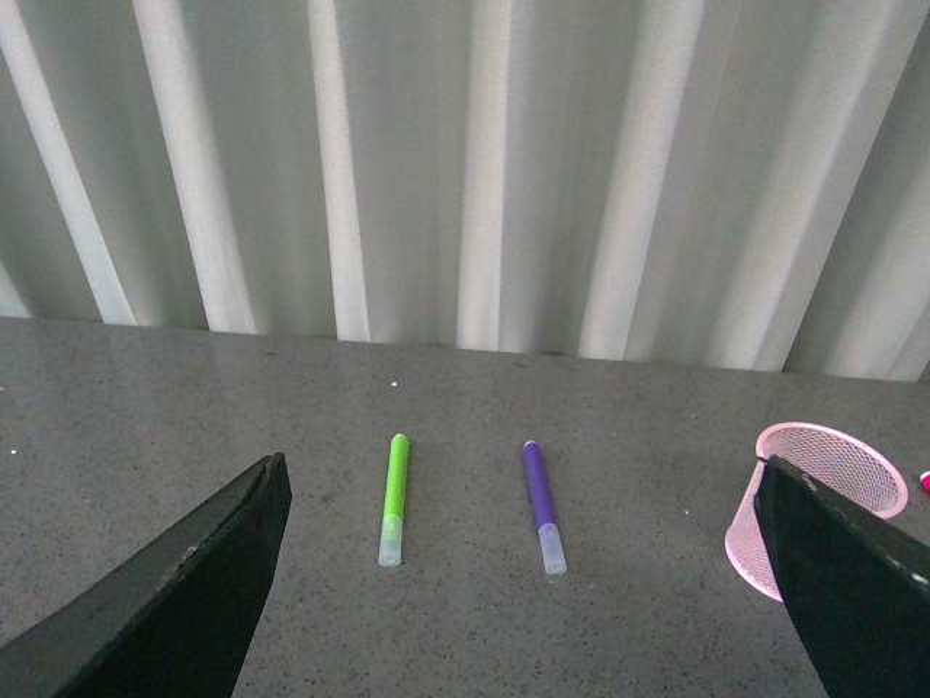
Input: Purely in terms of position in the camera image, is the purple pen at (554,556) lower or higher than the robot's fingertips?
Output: Lower.
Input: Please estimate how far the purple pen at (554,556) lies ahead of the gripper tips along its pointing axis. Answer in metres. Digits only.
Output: 0.221
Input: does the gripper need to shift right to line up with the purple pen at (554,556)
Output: Yes.
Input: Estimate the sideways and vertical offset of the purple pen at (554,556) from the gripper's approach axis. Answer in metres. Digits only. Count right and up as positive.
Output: (0.058, -0.274)
